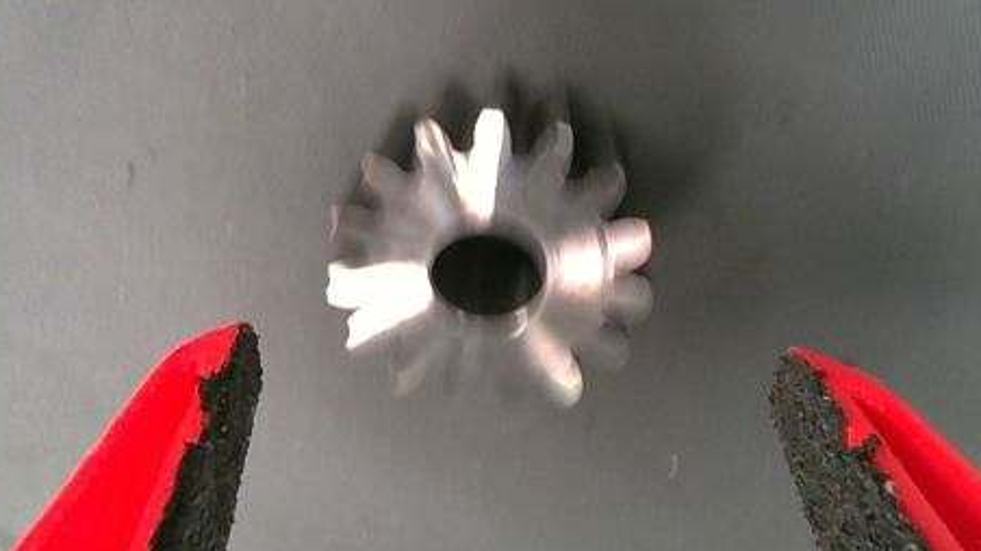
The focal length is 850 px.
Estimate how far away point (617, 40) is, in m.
0.121
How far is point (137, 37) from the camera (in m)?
0.128
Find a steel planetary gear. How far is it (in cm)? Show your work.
Position in the image: (480, 259)
Edges: (335, 240), (638, 267)
Span in the image = √((638 - 335)² + (267 - 240)²) = 304 px
Physical span ≈ 4.2 cm
Depth = focal length × physical span / span in the image = 850 × 4.2 / 304 = 11.7 cm
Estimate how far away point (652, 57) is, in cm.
12.2
